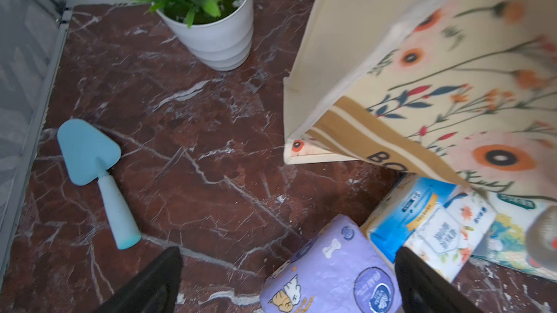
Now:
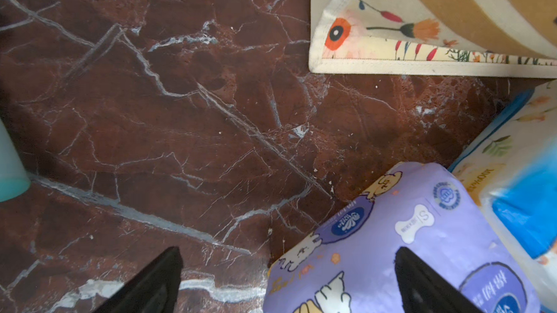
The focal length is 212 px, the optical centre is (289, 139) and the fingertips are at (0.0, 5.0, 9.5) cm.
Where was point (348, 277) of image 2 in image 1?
[299, 277]
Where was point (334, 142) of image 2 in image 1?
[301, 203]
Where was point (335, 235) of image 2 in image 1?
[296, 257]
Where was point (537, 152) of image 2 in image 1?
[392, 208]
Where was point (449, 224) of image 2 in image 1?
[348, 247]
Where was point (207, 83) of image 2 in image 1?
[229, 175]
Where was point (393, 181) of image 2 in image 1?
[328, 226]
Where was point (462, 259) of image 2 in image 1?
[355, 266]
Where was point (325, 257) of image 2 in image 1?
[290, 269]
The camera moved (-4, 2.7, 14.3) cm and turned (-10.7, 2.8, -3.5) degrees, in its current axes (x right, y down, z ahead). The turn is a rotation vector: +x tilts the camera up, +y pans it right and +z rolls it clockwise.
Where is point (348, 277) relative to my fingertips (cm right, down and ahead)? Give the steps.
Match in image 1: (299, 277)
Lens distortion: small
Corrected for the turn = (299, 277) rotated by (10.7, -2.8, 3.5) degrees = (282, 226)
Disparity in x = 282 − 348 = -66 px
Pixels from centre = 282 − 289 = -7 px
Depth = (focal length × move right − pixels from centre × move ahead) / disparity = (212 × (-4) − (-7) × 14.3) / (-66) = (-848 − (-100.1)) / (-66) = -747.9 / (-66) = 11.3 cm
Right of the camera ≈ 3.1 cm
Down from the camera ≈ 6.9 cm
From the fingertips = (right, down, depth) − fingertips = (3.1, 6.9, 11.3) − (0.0, 5.0, 9.5) = (3.1, 1.9, 1.8) cm
Between the fingers? no
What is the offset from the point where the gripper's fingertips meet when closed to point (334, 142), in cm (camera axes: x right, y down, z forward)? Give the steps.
Match in image 1: (301, 203)
Lens distortion: small
Corrected for the turn = (301, 203) rotated by (10.7, -2.8, 3.5) degrees = (288, 162)
Disparity in x = 288 − 334 = -46 px
Pixels from centre = 288 − 289 = -1 px
Depth = (focal length × move right − pixels from centre × move ahead) / disparity = (212 × (-4) − (-1) × 14.3) / (-46) = (-848 − (-14.3)) / (-46) = -833.7 / (-46) = 18.1 cm
Right of the camera = (x − centre x) × depth / focal length = (334 − 289) × 18.1 / 212 = 3.8 cm
Down from the camera = (y − centre y) × depth / focal length = (142 − 139) × 18.1 / 212 = 0.3 cm
From the fingertips = (right, down, depth) − fingertips = (3.8, 0.3, 18.1) − (0.0, 5.0, 9.5) = (3.8, -4.7, 8.6) cm
Between the fingers? no
